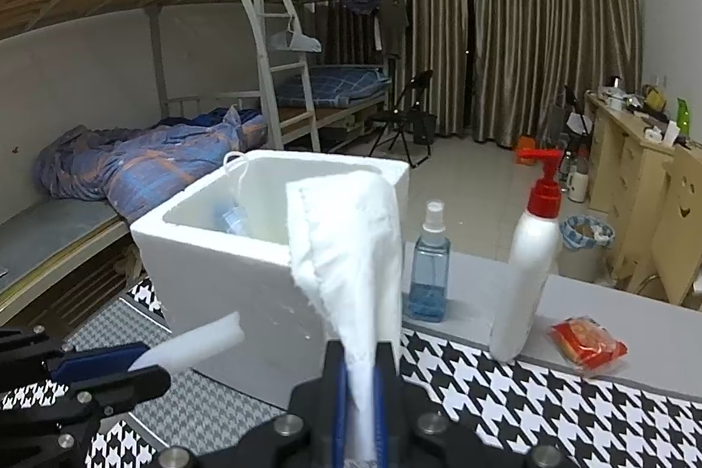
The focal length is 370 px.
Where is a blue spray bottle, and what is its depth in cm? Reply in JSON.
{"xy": [430, 267], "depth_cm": 35.7}
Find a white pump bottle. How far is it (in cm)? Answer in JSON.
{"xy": [525, 260], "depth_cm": 27.3}
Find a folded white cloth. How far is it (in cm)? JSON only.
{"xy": [351, 255], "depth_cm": 12.1}
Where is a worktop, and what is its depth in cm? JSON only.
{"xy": [631, 321], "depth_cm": 35.8}
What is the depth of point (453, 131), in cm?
359.6
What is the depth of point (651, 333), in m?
0.338
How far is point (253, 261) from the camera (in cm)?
20.6
